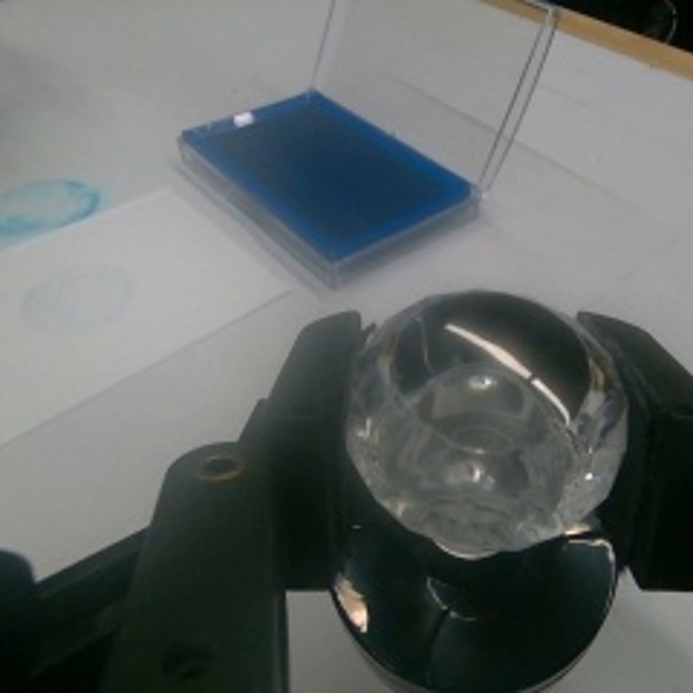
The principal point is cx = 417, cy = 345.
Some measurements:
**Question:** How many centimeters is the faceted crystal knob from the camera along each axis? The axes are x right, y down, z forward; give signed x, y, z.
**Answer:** (0.9, 0.7, 8.2)

